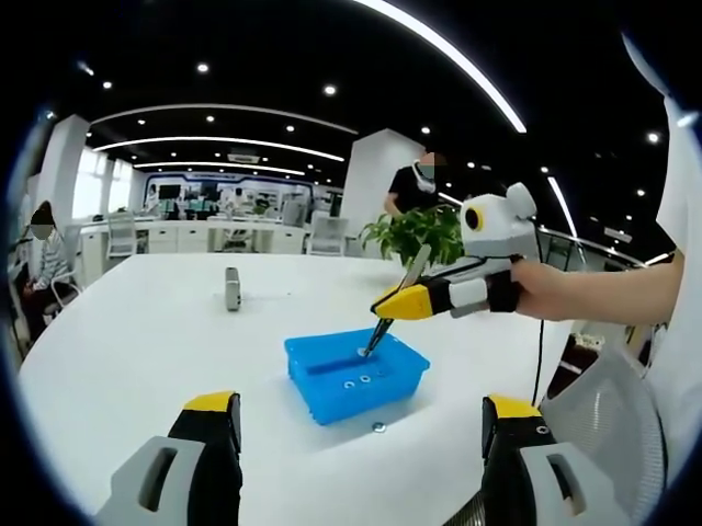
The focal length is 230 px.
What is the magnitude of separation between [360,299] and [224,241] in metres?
3.890

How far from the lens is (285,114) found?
2635mm

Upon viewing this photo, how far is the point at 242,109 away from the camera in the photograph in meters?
2.335

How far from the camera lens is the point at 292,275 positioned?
0.772 meters

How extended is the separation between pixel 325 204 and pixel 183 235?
136.68 inches

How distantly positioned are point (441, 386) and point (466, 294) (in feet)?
0.698

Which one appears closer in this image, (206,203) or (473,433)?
(473,433)

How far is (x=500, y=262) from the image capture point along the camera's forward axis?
0.609 ft

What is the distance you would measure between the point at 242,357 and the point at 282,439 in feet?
0.524

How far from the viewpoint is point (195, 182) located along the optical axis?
12.457 feet

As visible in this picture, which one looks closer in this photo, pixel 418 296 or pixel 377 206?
pixel 418 296

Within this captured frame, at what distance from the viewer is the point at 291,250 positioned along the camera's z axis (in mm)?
2651

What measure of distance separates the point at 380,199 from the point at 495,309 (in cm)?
298.5

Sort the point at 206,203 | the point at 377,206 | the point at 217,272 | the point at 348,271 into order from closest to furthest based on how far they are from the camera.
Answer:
the point at 217,272 → the point at 348,271 → the point at 377,206 → the point at 206,203

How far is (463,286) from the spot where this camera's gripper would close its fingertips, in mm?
116

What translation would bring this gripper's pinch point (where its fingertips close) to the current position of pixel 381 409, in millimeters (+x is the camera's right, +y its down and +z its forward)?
(18, 98, 148)

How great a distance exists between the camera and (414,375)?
282 millimetres

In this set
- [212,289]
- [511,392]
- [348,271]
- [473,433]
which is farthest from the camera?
[348,271]

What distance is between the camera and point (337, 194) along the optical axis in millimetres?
4587

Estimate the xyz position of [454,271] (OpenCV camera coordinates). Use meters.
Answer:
(0.093, -0.015, 0.228)

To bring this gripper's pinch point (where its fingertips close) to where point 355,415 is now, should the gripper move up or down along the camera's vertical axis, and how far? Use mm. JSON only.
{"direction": "down", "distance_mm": 97}

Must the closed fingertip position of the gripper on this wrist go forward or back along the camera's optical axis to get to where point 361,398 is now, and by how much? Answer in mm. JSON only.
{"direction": "forward", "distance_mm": 122}

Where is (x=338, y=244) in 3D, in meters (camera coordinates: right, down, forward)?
(-0.343, -0.536, 2.989)

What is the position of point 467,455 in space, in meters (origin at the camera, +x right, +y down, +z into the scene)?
(0.118, 0.194, 0.193)

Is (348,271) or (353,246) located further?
(353,246)

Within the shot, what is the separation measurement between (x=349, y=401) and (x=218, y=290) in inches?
19.05

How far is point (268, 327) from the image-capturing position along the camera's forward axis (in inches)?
16.15
